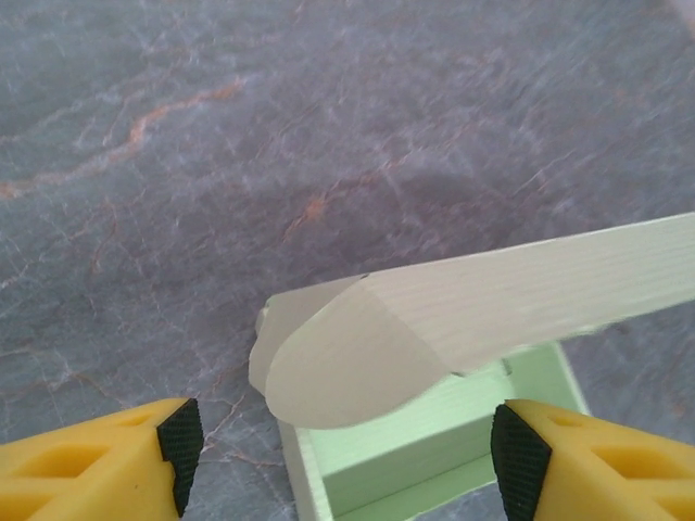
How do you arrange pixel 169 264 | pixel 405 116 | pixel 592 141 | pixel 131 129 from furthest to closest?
pixel 592 141
pixel 405 116
pixel 131 129
pixel 169 264

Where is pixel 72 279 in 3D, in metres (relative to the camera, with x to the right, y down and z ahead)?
(-0.134, 0.009, 0.210)

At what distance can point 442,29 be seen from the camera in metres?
0.378

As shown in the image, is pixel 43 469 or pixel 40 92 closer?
pixel 43 469

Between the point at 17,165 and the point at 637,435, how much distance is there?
0.279 meters

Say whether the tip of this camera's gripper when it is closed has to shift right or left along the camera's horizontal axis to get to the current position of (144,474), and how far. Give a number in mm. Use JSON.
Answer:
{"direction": "left", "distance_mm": 34}

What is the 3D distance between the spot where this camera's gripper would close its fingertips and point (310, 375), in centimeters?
1.3

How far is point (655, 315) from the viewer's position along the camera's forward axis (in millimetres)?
324

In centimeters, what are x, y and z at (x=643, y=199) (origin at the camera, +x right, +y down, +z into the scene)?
(26.6, -5.5, 37.4)

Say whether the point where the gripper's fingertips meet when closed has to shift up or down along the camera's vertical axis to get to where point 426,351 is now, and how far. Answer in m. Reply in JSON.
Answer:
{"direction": "up", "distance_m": 0.018}

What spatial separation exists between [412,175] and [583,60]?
276 millimetres

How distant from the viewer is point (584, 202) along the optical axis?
0.348m

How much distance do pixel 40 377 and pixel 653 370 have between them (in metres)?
0.376

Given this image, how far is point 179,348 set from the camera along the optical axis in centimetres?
21.3

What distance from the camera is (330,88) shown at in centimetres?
31.0

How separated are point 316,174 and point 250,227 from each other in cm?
5.9

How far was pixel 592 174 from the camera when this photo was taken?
36.5 centimetres

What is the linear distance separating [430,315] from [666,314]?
0.336m

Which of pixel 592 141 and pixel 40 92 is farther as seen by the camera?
pixel 592 141

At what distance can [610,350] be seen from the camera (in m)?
0.297

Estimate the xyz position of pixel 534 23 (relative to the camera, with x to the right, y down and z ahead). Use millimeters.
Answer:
(196, -242, 430)

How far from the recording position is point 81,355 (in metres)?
0.199

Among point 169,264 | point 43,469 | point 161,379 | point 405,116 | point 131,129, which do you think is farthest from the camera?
point 405,116

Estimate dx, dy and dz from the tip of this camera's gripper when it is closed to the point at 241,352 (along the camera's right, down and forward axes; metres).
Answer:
(-0.053, 0.012, 0.128)

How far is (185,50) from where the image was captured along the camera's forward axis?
28.4cm

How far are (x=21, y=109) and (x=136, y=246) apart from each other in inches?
4.08

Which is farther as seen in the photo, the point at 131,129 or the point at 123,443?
the point at 131,129
